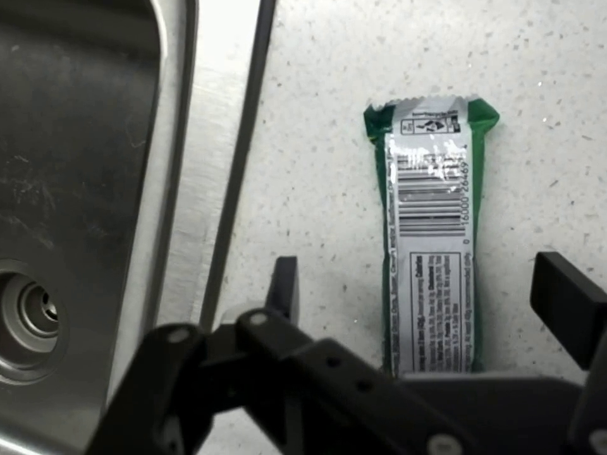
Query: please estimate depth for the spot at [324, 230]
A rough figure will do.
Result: About 0.21 m
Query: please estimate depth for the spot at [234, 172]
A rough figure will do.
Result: About 0.22 m
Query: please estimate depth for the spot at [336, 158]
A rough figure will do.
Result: About 0.20 m
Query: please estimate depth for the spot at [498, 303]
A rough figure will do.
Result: About 0.20 m
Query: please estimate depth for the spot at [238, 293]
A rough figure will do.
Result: About 0.23 m
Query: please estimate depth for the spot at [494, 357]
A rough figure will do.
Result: About 0.20 m
